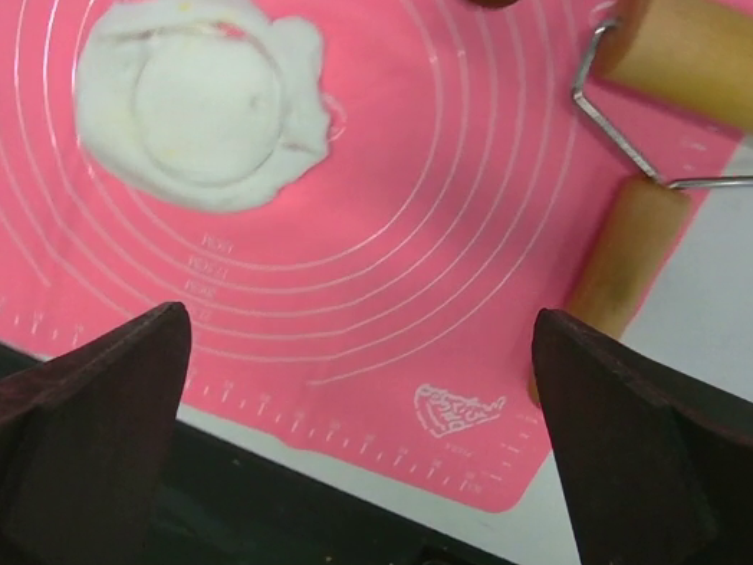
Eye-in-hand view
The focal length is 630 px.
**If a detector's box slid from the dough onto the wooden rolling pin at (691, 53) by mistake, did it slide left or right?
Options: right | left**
right

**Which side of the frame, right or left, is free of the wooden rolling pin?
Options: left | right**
left

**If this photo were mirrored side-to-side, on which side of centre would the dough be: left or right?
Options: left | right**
right

